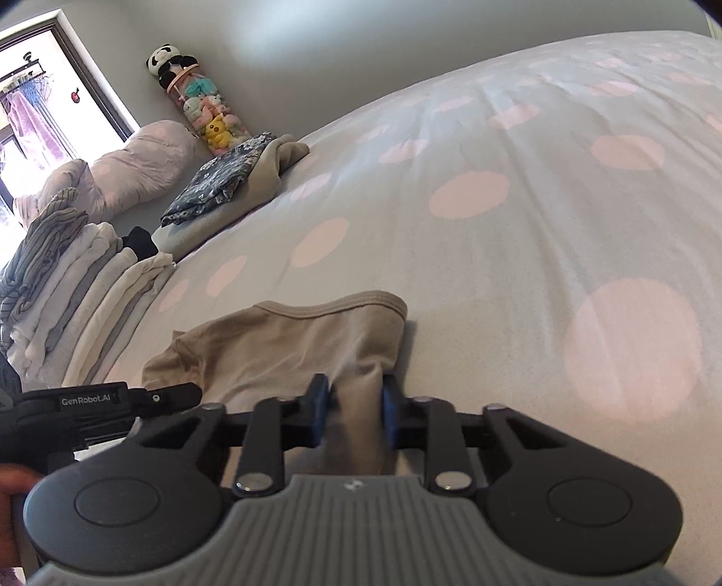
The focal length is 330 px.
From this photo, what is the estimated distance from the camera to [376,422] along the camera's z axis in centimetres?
12.2

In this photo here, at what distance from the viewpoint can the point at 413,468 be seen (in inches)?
4.55

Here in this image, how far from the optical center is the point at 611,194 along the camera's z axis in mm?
168

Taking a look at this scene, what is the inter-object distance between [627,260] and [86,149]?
7.453ft

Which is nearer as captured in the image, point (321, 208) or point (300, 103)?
point (321, 208)

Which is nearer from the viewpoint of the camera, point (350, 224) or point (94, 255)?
point (350, 224)

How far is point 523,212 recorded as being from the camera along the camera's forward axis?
0.666ft

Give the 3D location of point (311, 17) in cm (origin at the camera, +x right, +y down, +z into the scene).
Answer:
(-22.5, -153.0, 129.9)

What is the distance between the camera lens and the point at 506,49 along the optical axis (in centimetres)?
117.3

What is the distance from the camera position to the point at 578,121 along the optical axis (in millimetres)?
247

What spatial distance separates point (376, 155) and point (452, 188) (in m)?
0.209

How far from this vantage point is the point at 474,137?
1.088 feet

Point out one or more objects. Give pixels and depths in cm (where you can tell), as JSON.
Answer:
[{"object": "ribbed hem", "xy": [330, 304]}, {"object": "garment", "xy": [288, 342], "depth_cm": 18.7}]

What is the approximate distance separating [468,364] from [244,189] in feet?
1.685

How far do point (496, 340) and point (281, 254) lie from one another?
0.265 meters

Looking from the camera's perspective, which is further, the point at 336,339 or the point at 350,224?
the point at 350,224

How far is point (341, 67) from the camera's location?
1500 millimetres

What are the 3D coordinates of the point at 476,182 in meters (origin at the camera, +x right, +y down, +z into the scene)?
(0.104, -0.105, 0.262)
